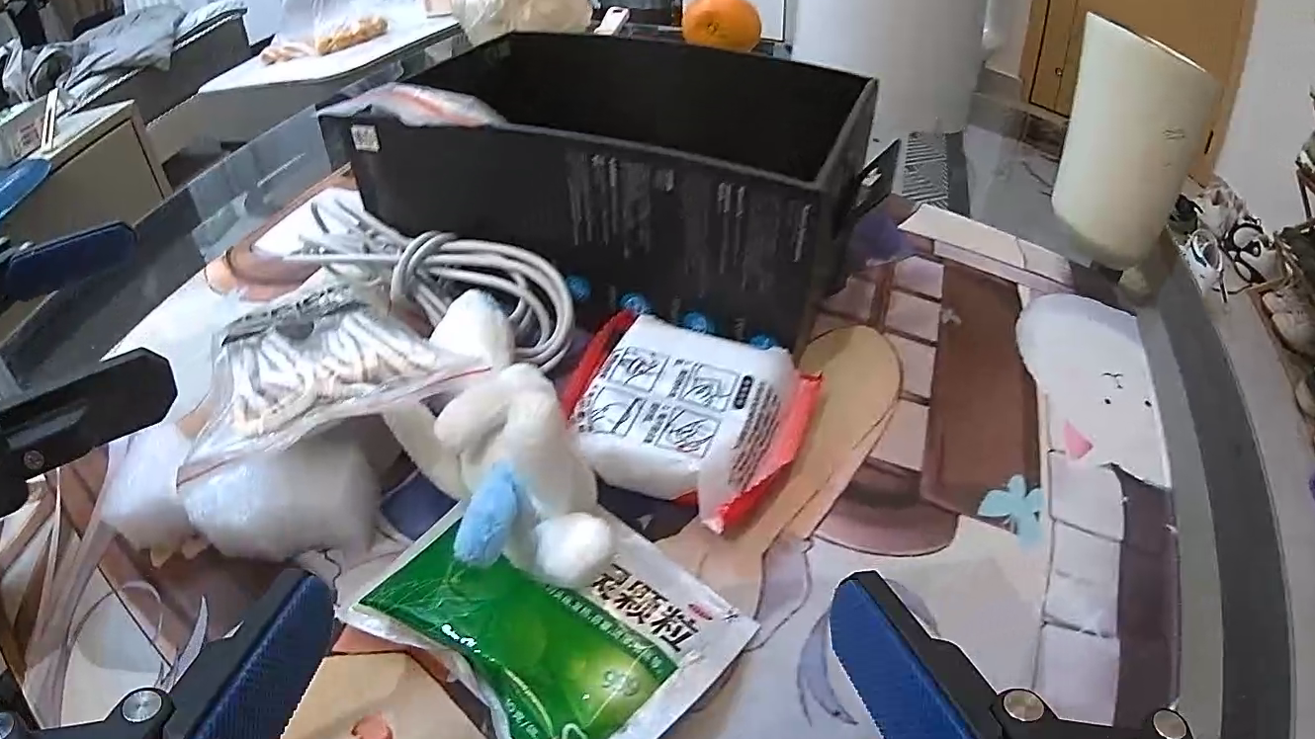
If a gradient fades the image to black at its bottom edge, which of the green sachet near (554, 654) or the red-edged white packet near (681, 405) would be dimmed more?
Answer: the green sachet
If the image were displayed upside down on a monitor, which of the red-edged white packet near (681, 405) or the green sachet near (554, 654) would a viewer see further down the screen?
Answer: the red-edged white packet
